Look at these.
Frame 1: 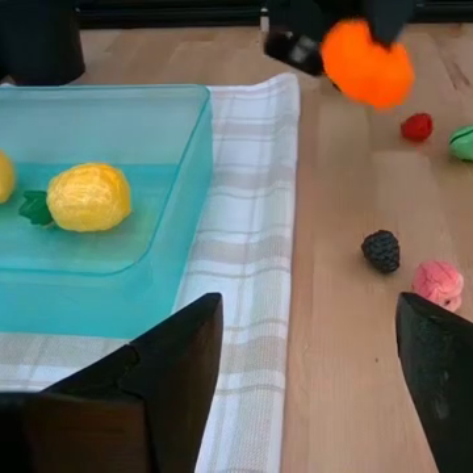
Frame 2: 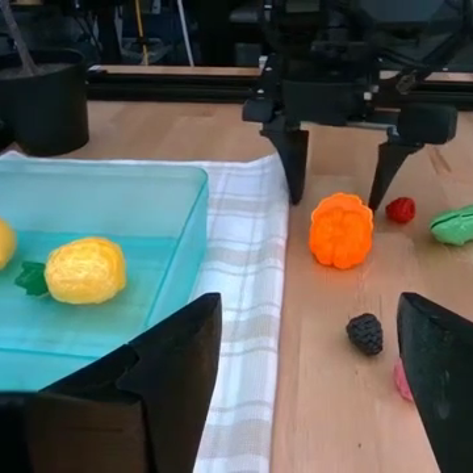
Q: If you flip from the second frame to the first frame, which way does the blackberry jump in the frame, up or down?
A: up
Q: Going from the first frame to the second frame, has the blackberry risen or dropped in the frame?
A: dropped
